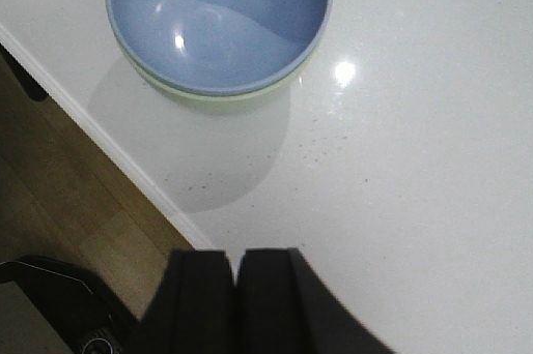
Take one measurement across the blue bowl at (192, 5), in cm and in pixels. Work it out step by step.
Actual size ≈ 13.0 cm
Edge pixels: (107, 5), (329, 5)
Apparent size = 329 - 107 = 222 px
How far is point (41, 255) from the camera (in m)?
1.154
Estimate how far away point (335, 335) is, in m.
0.081
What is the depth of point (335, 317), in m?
0.086
